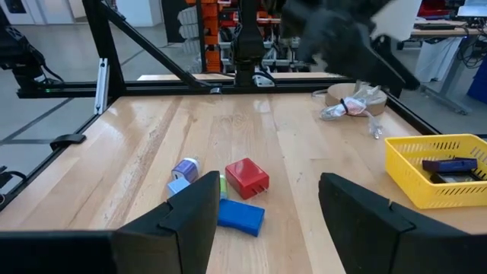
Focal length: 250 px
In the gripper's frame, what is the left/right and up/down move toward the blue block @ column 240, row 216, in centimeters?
Left 1.6 cm / down 15.1 cm.
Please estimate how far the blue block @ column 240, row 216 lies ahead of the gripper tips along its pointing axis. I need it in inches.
6.6 in.
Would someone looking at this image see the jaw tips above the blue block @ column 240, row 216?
Yes.
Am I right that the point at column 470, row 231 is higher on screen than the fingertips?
No.
